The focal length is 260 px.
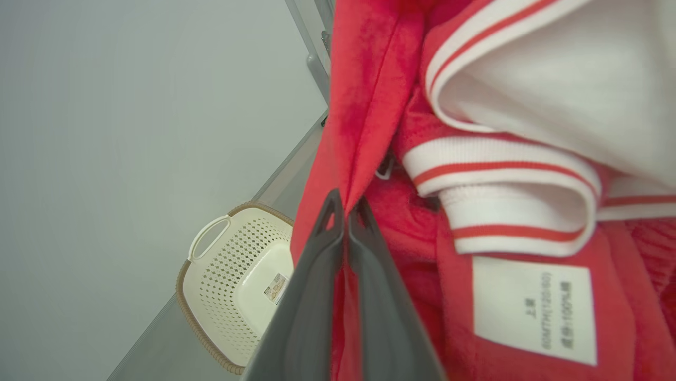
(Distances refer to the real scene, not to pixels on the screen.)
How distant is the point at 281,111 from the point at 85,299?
1.907 feet

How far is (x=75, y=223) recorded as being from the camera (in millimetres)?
433

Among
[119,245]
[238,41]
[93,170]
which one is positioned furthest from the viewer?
[238,41]

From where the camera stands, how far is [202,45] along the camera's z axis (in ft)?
1.705

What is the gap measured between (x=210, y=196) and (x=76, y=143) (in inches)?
10.29

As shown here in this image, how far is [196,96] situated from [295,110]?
0.876 ft

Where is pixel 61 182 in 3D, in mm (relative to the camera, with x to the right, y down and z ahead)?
(-461, -1, 408)

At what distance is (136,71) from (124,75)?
21 mm

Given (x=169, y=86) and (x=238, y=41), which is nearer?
(x=169, y=86)

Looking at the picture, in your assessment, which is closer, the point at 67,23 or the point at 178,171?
the point at 67,23

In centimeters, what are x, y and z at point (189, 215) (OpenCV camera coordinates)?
(-33.7, 7.3, 58.4)

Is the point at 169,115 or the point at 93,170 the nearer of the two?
the point at 93,170

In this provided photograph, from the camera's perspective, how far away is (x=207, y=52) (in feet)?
1.741

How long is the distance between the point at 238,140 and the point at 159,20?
0.276 m

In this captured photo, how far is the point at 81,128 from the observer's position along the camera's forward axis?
0.412 m

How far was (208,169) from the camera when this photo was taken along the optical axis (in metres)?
0.594

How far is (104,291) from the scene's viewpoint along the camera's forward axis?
1.603ft

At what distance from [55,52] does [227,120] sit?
0.986 ft

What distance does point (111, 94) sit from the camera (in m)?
0.432

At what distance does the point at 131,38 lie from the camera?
0.433m

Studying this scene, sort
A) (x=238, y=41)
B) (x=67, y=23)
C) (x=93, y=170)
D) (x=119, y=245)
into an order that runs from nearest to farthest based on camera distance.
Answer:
1. (x=67, y=23)
2. (x=93, y=170)
3. (x=119, y=245)
4. (x=238, y=41)

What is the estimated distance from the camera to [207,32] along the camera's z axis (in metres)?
0.518

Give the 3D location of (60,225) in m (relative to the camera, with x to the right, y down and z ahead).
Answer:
(-0.474, 0.073, 0.416)
